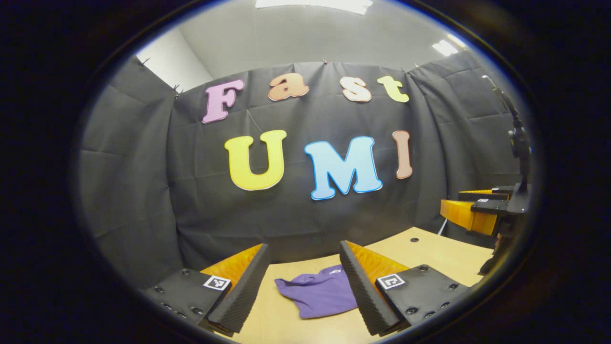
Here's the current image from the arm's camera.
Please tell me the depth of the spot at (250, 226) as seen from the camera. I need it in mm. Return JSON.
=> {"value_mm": 743}
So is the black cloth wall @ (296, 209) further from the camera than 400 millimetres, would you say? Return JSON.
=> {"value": true}
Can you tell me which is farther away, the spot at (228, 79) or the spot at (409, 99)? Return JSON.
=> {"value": "spot at (409, 99)"}
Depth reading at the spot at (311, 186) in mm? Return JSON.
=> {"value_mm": 799}
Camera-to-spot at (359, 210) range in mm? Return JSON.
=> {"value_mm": 812}
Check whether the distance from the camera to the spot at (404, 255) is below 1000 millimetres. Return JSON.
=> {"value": true}
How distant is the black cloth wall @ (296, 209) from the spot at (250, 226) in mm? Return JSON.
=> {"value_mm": 270}
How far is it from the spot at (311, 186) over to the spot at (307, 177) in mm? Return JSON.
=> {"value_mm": 58}
